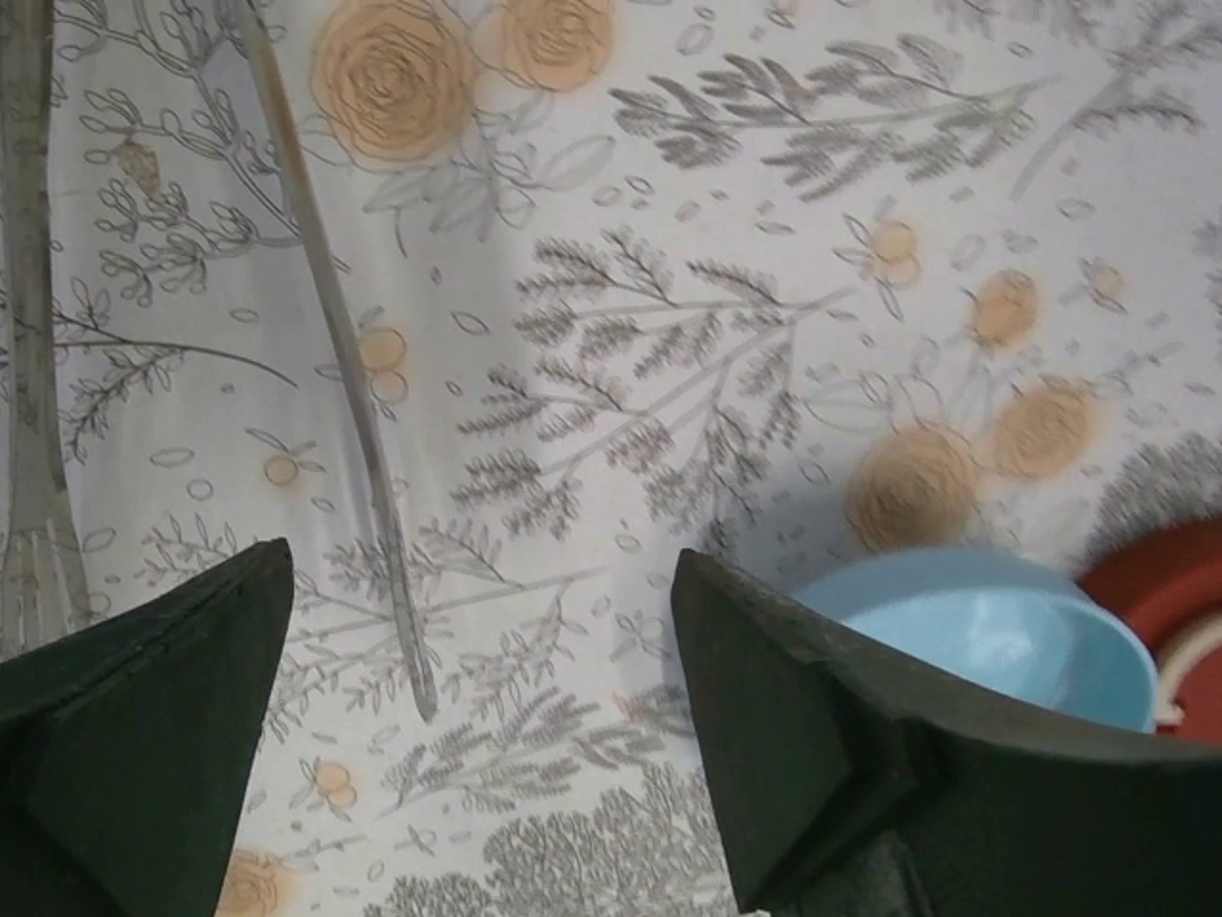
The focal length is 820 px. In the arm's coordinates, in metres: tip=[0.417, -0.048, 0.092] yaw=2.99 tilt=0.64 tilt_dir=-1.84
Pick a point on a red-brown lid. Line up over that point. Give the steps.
Red-brown lid: pixel (1196, 583)
Spot straight below the gripper: (455, 470)
Offset right in the picture: about 0.212 m
Offset up in the picture: about -0.032 m
Picture right, in the arm's axes = (cos(yaw), sin(yaw)) = (cos(2.99), sin(2.99)) = (-0.989, 0.151)
Picture up, in the arm's axes = (-sin(yaw), cos(yaw)) = (-0.151, -0.989)
Move = offset right * picture right + offset up * picture up = 0.212 * (-0.989, 0.151) + (-0.032) * (-0.151, -0.989) = (-0.205, 0.064) m
Goal = tip + move = (0.417, -0.048) + (-0.205, 0.064) = (0.212, 0.016) m
Length of the move = sqrt((-0.205)^2 + 0.064^2) = 0.215 m
Lined up already (within 0.02 m)? 0.215 >= 0.02, so no
